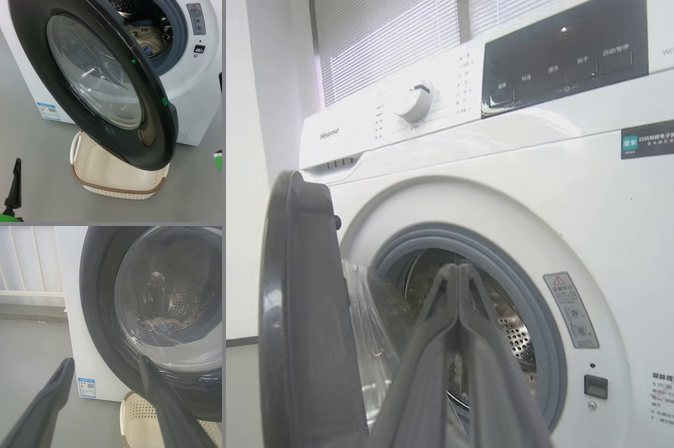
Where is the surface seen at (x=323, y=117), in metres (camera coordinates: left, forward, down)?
(0.222, 0.525, -0.186)

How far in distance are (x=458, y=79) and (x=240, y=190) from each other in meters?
1.685

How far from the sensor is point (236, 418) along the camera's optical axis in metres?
1.000

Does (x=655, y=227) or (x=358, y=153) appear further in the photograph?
(x=358, y=153)

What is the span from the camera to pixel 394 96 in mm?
402

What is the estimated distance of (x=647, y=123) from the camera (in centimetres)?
23.4

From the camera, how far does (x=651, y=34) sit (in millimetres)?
233

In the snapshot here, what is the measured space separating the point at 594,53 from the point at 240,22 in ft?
5.849

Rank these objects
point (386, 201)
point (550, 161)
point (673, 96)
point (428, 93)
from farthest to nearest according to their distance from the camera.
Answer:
point (386, 201)
point (428, 93)
point (550, 161)
point (673, 96)

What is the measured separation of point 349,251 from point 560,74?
0.388 metres

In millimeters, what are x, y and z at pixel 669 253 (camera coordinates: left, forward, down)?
(-167, 231, 22)

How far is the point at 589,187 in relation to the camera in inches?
10.33

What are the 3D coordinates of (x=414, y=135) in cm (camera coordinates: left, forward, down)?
(4.6, 38.3, -11.2)

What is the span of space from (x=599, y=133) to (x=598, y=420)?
268 millimetres

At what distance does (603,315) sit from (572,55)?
23.5 cm

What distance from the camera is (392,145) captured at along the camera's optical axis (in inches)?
16.18

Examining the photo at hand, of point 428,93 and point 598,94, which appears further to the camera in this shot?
point 428,93

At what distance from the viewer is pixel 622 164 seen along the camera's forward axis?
24.6 cm

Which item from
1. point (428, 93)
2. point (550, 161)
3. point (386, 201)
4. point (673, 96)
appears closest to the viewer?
point (673, 96)

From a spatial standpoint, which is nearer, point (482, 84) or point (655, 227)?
point (655, 227)

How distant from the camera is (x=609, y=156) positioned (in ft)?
0.825

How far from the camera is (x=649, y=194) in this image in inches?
9.29
